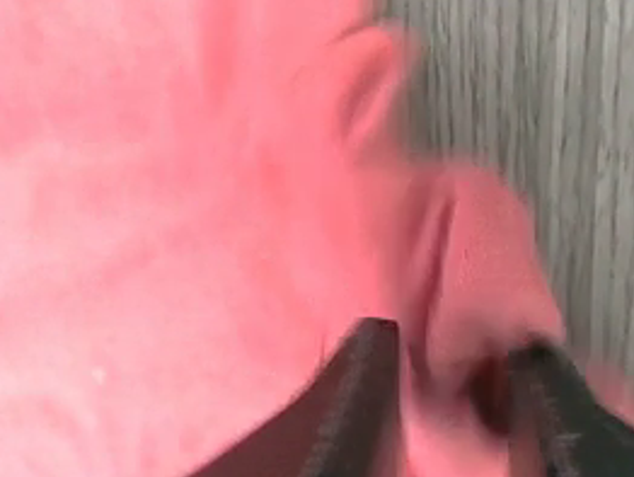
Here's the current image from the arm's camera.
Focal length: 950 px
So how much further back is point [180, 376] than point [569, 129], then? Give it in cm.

5.6 centimeters

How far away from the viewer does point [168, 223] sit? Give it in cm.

21.8 centimeters

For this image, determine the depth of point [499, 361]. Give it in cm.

15.6 centimeters

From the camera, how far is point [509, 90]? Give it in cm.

18.2 centimeters

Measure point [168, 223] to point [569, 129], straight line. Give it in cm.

9.1 centimeters

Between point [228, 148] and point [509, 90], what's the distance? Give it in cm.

6.0 centimeters

